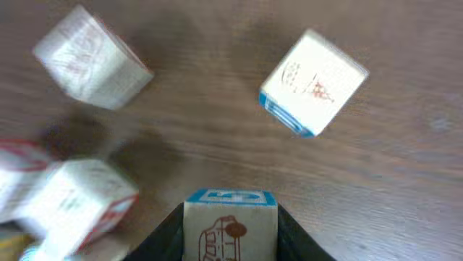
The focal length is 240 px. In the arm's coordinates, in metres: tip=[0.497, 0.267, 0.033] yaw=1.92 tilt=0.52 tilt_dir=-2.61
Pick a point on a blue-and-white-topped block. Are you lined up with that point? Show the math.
Blue-and-white-topped block: at (315, 79)
Where the gripper would land: (228, 216)
Error right in the picture ≈ 0.035 m
Error up in the picture ≈ 0.056 m
Picture right, in the arm's axes = (cos(yaw), sin(yaw)) = (cos(1.92), sin(1.92)) = (-0.342, 0.940)
Picture up, in the arm's axes = (-sin(yaw), cos(yaw)) = (-0.940, -0.342)
Move = error right × picture right + error up × picture up = 0.035 × (-0.342, 0.940) + 0.056 × (-0.940, -0.342) = (-0.065, 0.014) m
Target = tip + move = (0.497, 0.267) + (-0.065, 0.014) = (0.432, 0.281) m
Distance to move = √((-0.065)² + 0.014²) = 0.066 m
Lined up (within 0.02 m)? 0.066 ≥ 0.02, so no
